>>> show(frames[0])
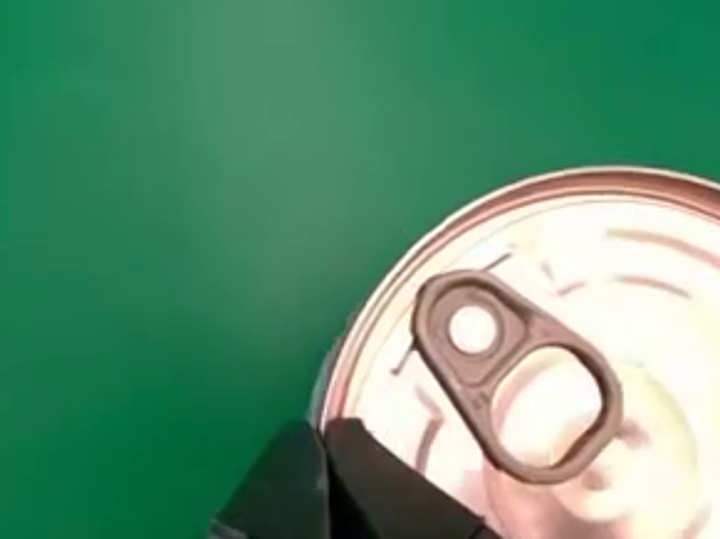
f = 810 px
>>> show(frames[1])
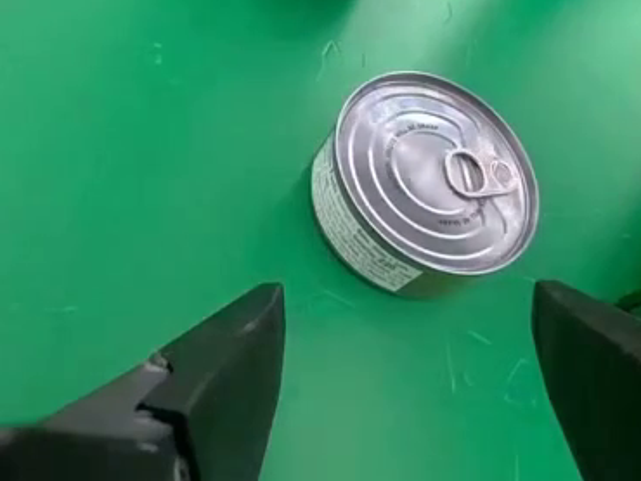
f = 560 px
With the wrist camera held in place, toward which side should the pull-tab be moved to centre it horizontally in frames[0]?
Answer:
left
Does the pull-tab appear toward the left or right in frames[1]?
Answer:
right
